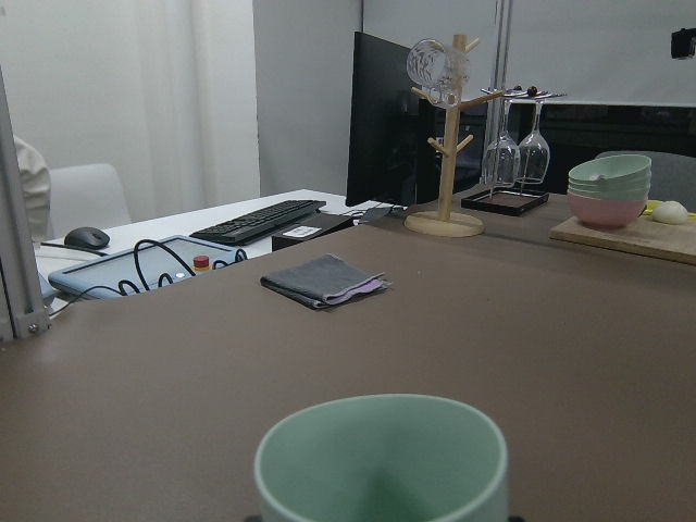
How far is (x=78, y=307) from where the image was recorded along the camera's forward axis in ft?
1.92

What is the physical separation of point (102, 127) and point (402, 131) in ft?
5.55

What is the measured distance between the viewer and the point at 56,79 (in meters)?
2.12

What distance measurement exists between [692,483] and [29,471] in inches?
17.39

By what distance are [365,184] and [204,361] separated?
0.64 meters

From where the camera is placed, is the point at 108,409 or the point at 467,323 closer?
the point at 108,409

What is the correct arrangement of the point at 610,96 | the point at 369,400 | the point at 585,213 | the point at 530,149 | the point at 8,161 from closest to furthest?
1. the point at 369,400
2. the point at 8,161
3. the point at 585,213
4. the point at 530,149
5. the point at 610,96

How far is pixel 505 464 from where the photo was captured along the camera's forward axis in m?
0.14

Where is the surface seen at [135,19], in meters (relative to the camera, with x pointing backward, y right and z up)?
(-2.278, -0.963, 1.107)

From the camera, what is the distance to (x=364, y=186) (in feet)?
3.42

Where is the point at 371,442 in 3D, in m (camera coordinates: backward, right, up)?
(-0.180, 0.008, -0.063)

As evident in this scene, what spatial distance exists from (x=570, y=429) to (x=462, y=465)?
27.0cm

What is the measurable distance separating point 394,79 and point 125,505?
96.8 centimetres

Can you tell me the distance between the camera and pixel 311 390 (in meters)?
0.43

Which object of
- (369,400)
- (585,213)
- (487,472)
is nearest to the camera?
(487,472)

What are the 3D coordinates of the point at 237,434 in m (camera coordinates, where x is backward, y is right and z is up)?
(-0.376, -0.083, -0.127)

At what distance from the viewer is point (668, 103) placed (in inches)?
82.97

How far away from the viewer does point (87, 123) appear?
2235mm

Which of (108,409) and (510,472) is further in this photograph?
(108,409)

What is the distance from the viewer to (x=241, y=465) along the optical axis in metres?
0.34

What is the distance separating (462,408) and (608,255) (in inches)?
29.77

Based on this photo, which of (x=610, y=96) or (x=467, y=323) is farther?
(x=610, y=96)

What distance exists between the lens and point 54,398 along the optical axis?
0.41m
